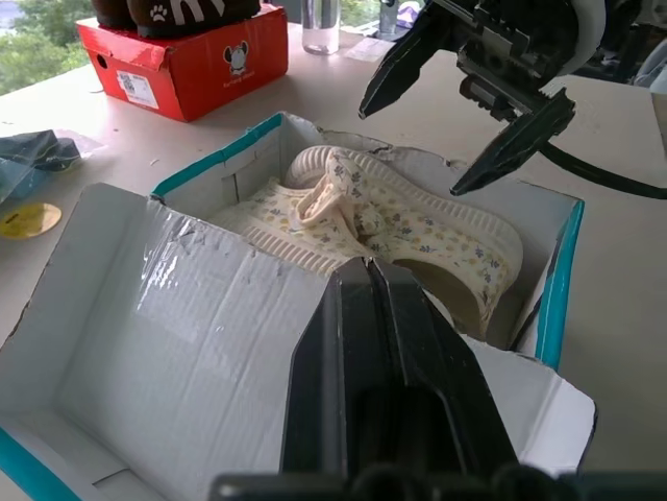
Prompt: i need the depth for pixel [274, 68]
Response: About 21.2 in.

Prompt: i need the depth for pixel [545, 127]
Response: About 7.6 in.

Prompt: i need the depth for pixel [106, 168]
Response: About 15.3 in.

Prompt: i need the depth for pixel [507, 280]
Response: About 9.9 in.

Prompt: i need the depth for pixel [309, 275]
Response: About 7.5 in.

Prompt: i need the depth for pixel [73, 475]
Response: About 6.7 in.

